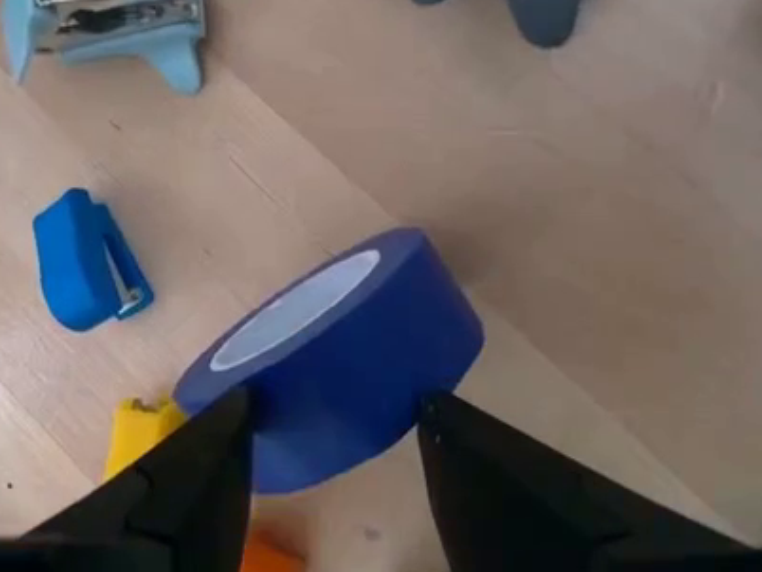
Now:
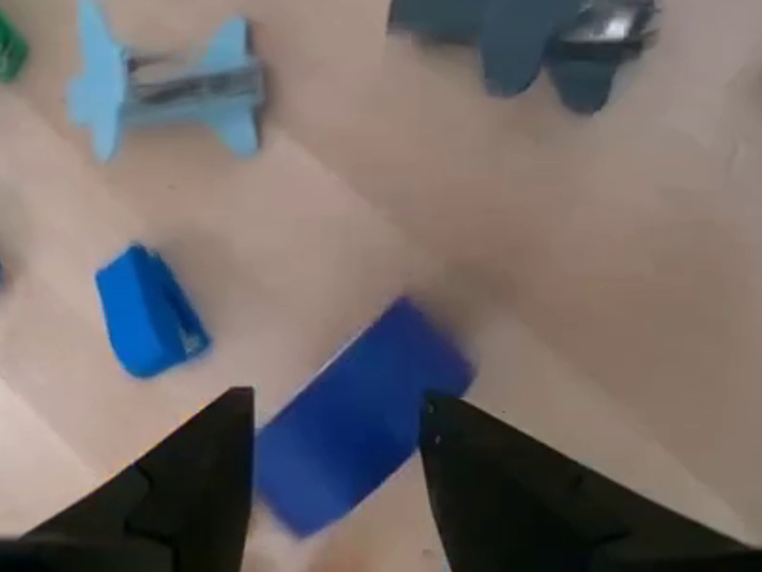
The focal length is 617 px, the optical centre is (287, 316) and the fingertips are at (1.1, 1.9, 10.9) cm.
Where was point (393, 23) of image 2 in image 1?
out of view
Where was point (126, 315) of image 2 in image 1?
[60, 263]
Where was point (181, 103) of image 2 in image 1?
[120, 33]
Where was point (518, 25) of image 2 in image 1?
out of view
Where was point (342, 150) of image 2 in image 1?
[289, 91]
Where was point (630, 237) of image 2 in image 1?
[595, 192]
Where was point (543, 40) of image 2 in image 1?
out of view
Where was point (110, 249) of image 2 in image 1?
[51, 193]
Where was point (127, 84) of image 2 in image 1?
out of view
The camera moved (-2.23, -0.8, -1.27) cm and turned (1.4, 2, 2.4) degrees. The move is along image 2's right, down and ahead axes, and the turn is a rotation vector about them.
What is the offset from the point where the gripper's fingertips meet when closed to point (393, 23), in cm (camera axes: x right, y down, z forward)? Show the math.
In image 1: out of view, so can't triangulate
Depth by eye ≈ 14.4 cm
Right of the camera = (x - centre x) * depth / focal length = (393 - 287) * 14.4 / 617 = 2.5 cm
Down from the camera = (y - centre y) * depth / focal length = (23 - 316) * 14.4 / 617 = -6.8 cm
Offset = (right, down, depth) - fingertips = (2.5, -6.8, 14.4) - (1.1, 1.9, 10.9) = (1.4, -8.7, 3.5) cm
Between the fingers? no
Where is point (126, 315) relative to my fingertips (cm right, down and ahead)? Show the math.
In image 1: (60, 263)
Lens distortion: small
Without the rotation = (60, 263) rotated by (-1.4, -2, -2.4) degrees = (34, 288)
Disparity in x = 34 - 126 = -92 px
Pixels from centre = 34 - 287 = -253 px
Depth = (focal length * move right - pixels from centre * move ahead) / disparity = (617 * (-2.23) - (-253) * (-1.27)) / (-92) = (-1375.91 - 321.31) / (-92) = -1697.22 / (-92) = 18.4 cm
Right of the camera = (x - centre x) * depth / focal length = (126 - 287) * 18.4 / 617 = -4.8 cm
Down from the camera = (y - centre y) * depth / focal length = (315 - 316) * 18.4 / 617 = 0.0 cm
Offset = (right, down, depth) - fingertips = (-4.8, 0.0, 18.4) - (1.1, 1.9, 10.9) = (-5.9, -1.9, 7.5) cm
Between the fingers? no
